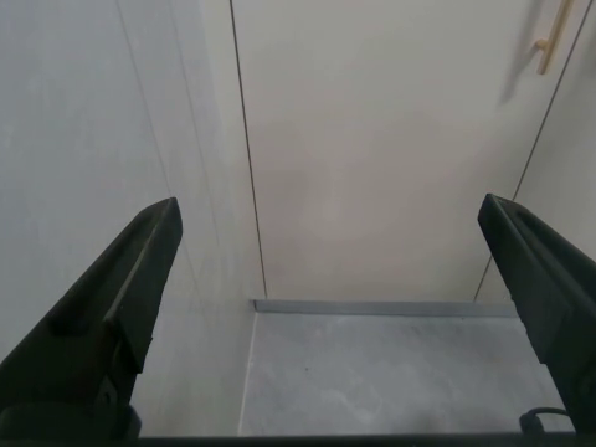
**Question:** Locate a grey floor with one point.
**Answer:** <405, 371>

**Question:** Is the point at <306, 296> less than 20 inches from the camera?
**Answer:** No

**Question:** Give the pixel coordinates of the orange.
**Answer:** Not visible

